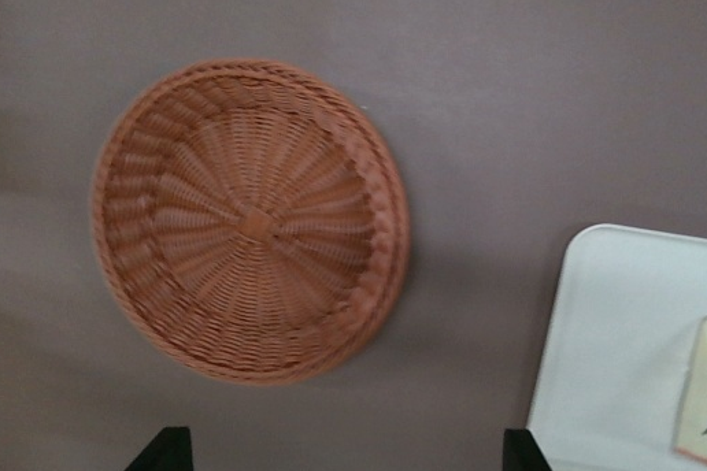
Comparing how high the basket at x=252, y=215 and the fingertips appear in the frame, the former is higher.
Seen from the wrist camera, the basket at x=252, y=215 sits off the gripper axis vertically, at 4.1 cm up.
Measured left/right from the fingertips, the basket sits 11.9 cm left.
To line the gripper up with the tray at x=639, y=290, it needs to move 24.8 cm right.
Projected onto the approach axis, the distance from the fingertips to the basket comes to 35.8 cm.
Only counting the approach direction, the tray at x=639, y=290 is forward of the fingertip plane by 33.6 cm.
